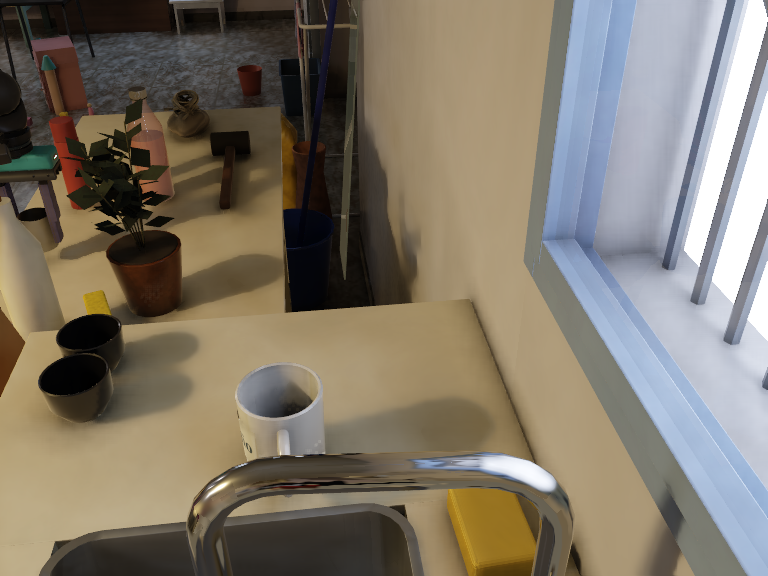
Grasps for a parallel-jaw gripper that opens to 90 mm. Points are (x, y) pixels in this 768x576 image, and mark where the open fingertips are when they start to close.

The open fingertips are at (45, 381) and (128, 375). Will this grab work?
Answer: Yes

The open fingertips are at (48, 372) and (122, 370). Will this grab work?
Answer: Yes

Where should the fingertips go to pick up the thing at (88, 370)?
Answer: [[53, 357], [122, 366]]

